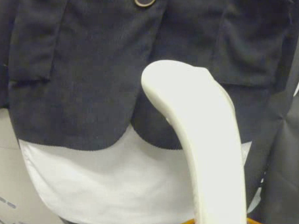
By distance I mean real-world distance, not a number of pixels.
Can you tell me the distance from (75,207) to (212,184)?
10.45 inches

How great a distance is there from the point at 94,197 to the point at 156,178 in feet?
0.327

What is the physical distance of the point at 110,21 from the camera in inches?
8.35

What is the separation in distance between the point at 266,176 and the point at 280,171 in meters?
0.101

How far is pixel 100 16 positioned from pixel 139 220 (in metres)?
0.339

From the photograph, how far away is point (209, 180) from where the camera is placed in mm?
111

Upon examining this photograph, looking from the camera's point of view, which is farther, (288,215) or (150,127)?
(288,215)

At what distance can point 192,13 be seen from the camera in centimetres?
20.9

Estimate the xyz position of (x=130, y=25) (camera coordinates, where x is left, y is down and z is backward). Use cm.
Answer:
(2.8, -10.5, -21.2)

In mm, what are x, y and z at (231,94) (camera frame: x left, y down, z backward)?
(-96, -26, -239)

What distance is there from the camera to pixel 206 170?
0.376 feet

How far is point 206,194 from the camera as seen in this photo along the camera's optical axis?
10.8cm

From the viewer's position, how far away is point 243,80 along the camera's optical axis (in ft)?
0.764

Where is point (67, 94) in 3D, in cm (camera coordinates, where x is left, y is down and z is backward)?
(9.8, -2.5, -23.2)

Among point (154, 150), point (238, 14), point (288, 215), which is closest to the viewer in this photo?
point (238, 14)

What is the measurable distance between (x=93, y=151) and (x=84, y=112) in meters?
0.060

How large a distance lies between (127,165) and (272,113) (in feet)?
2.396

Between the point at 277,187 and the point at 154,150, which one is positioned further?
the point at 277,187

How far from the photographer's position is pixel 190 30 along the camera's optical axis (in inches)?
8.51

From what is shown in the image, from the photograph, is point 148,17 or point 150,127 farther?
point 150,127

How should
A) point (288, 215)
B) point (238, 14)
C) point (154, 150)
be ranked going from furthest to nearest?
1. point (288, 215)
2. point (154, 150)
3. point (238, 14)

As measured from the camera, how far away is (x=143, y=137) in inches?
10.34
